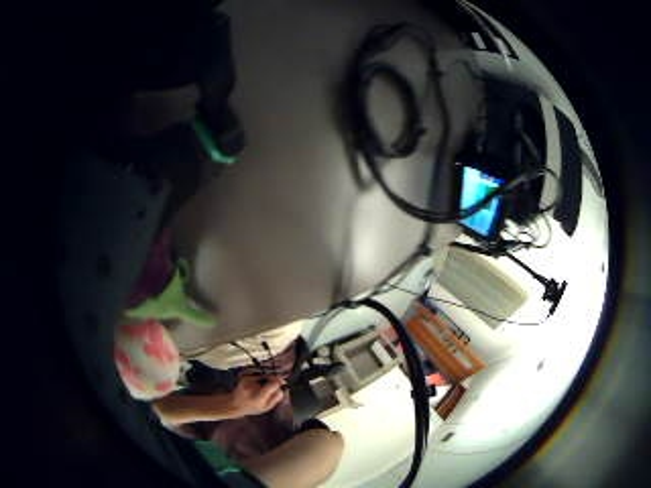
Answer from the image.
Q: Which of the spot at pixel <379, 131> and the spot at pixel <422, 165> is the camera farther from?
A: spot at pixel <422, 165>
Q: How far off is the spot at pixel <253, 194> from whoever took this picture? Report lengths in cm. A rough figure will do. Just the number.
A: 8
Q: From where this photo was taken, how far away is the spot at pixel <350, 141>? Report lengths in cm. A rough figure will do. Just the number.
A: 10
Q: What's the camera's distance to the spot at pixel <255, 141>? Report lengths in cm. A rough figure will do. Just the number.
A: 7
